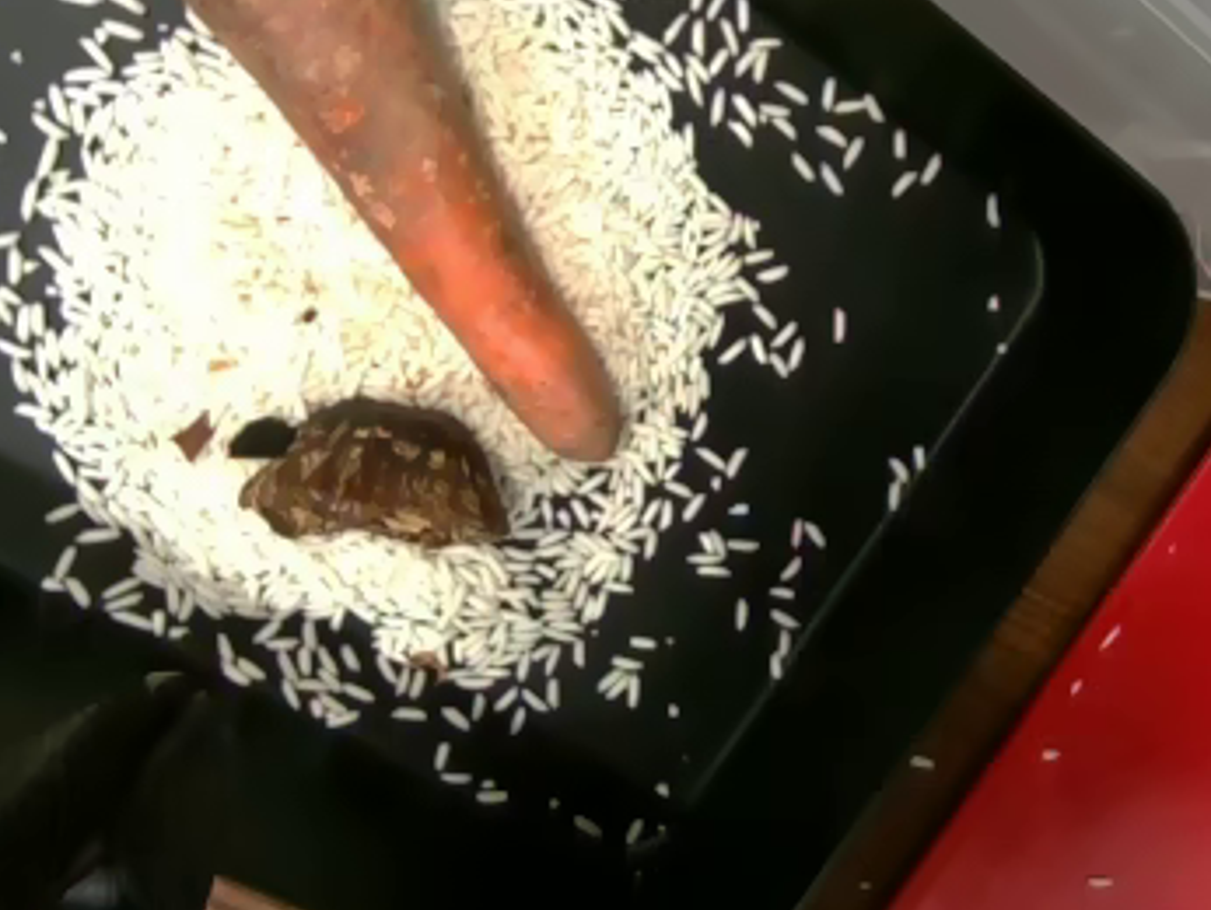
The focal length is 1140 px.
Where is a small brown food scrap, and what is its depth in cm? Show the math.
Location: (386, 467)
Edge pixels: (268, 465), (492, 477)
Apparent size = sqrt((492 - 268)**2 + (477 - 465)**2) = 224 px
Actual size ~ 3.8 cm
Depth = focal length * actual size / apparent size = 1140 * 3.8 / 224 = 19.3 cm
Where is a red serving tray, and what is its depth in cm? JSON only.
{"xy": [1125, 848], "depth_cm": 27.5}
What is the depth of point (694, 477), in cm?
23.2
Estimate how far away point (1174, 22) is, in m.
0.14
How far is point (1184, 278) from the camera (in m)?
0.20
